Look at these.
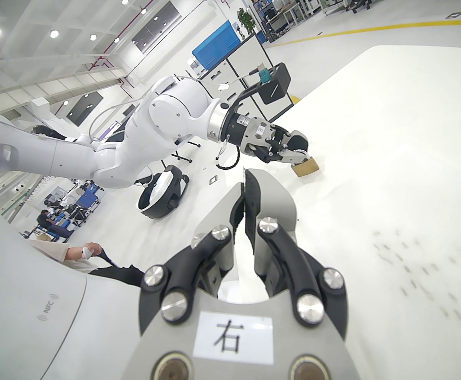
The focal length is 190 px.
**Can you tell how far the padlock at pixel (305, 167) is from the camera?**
I'd say 0.346 m.

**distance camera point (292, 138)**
About 0.334 m.

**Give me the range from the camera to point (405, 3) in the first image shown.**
I'd estimate 1.951 m.

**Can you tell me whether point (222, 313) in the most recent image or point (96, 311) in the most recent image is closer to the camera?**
Point (222, 313) in the most recent image is closer.

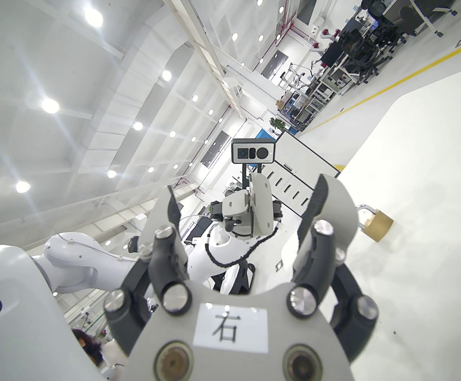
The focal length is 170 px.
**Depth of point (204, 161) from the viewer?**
About 7.291 m.

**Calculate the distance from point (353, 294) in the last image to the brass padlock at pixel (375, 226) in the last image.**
0.269 m or so.

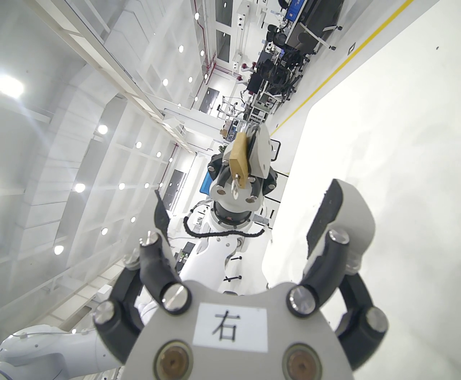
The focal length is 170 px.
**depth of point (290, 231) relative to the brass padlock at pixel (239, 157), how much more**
Point (290, 231) is 0.308 m farther back.

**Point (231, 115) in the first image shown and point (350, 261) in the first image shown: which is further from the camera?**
My answer is point (231, 115) in the first image shown.

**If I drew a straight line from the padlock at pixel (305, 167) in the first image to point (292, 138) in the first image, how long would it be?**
Close to 0.060 m.

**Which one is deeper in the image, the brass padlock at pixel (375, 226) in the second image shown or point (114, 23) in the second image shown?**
It would be point (114, 23) in the second image shown.

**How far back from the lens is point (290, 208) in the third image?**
Point (290, 208) in the third image sits about 0.499 m away.

